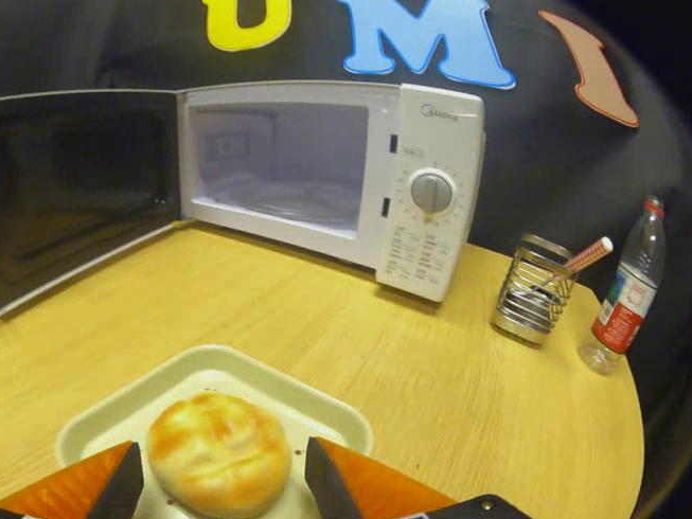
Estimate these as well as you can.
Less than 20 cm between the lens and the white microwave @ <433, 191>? No.
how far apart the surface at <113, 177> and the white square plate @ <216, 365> 29.0 cm.
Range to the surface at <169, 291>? 32.2 cm.
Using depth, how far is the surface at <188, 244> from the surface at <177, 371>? 28.2 cm.
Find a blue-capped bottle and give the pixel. I don't see a blue-capped bottle.
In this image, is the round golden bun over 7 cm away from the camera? Yes.
